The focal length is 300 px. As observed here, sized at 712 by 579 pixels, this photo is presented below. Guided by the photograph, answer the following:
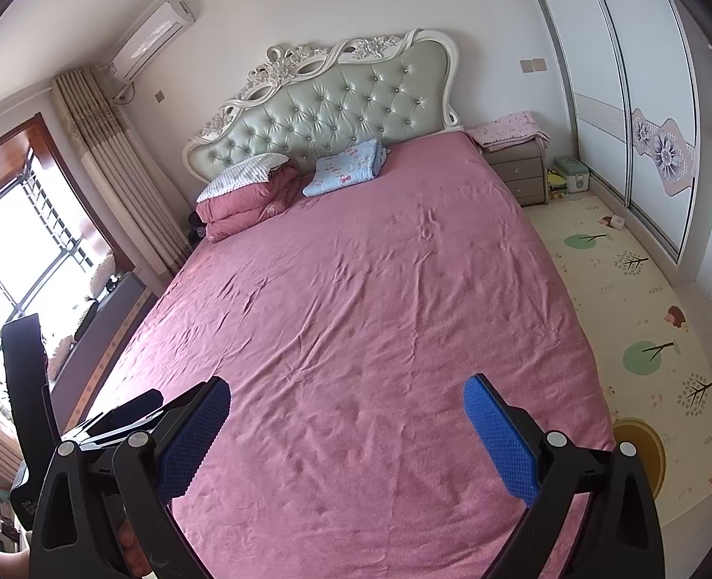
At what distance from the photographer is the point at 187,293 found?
142.8 centimetres

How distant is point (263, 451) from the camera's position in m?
0.559

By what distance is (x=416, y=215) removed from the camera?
3.413ft

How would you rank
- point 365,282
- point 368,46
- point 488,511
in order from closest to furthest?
point 488,511 → point 365,282 → point 368,46

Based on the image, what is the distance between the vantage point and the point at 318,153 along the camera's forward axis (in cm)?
187.2

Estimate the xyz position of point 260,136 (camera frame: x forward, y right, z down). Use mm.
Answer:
(1836, -671, -1099)

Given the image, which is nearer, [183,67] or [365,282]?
[365,282]

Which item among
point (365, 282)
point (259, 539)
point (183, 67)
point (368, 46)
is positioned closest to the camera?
point (259, 539)

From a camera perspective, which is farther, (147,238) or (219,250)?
(147,238)

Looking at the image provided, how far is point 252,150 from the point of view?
1.906 metres

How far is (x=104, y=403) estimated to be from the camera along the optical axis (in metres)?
0.957

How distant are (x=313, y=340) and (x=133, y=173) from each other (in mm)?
2249

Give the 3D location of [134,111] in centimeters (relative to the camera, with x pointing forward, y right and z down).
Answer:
(173.0, -198.9, -164.1)

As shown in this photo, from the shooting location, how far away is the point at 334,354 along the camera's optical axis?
27.81 inches

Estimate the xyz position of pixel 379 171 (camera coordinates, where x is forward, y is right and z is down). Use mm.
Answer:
(1532, 130, -650)

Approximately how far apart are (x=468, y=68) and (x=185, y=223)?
2598mm

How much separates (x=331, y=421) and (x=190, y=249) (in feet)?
7.570

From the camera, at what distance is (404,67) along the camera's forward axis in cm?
141.2

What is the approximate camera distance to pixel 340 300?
33.33 inches

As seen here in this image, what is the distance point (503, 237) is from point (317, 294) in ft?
1.935

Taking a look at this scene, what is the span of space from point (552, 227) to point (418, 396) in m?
1.495

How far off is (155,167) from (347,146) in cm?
175.1
